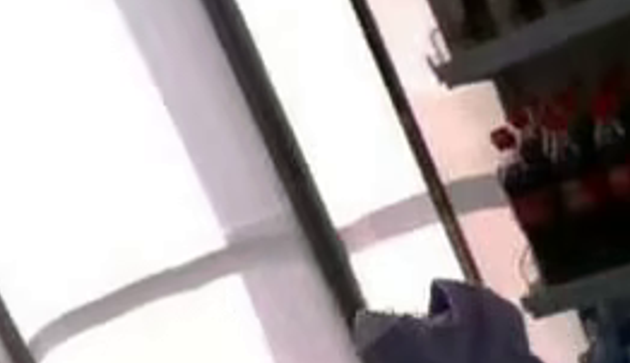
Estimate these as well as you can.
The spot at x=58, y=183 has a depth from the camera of 93.8 in.
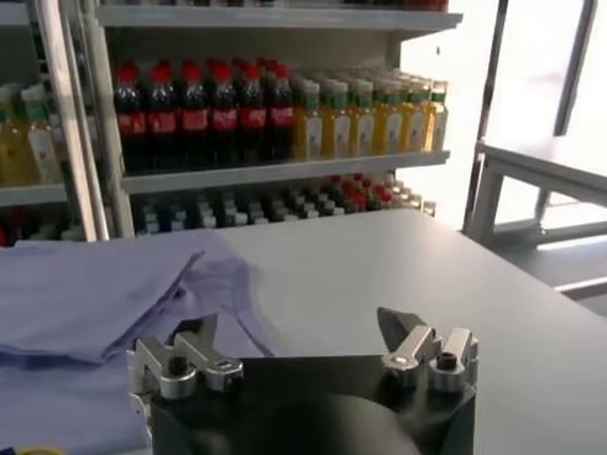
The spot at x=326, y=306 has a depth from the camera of 13.5 in.
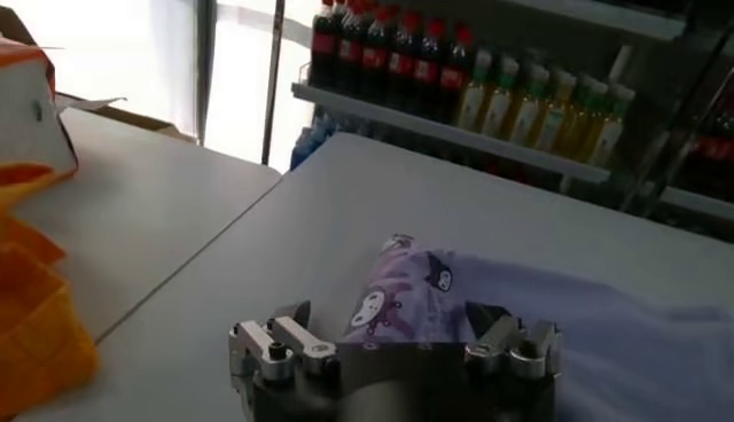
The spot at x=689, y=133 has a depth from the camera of 32.2 in.
